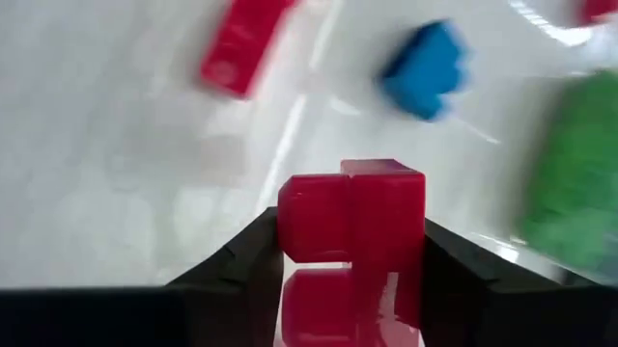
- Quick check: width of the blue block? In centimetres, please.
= 6.8
